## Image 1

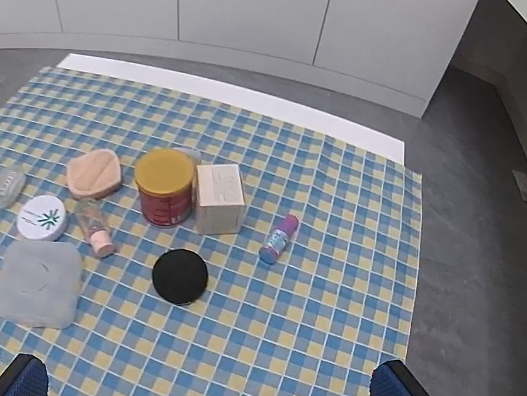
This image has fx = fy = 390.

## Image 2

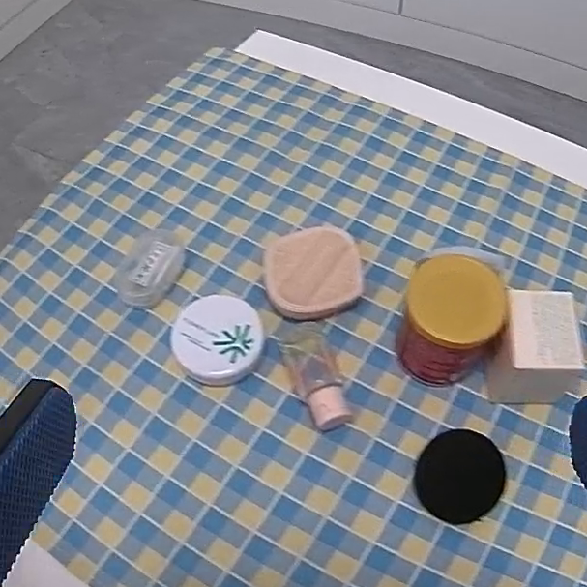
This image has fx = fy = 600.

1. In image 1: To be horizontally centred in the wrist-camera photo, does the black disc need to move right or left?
right
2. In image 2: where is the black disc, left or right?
right
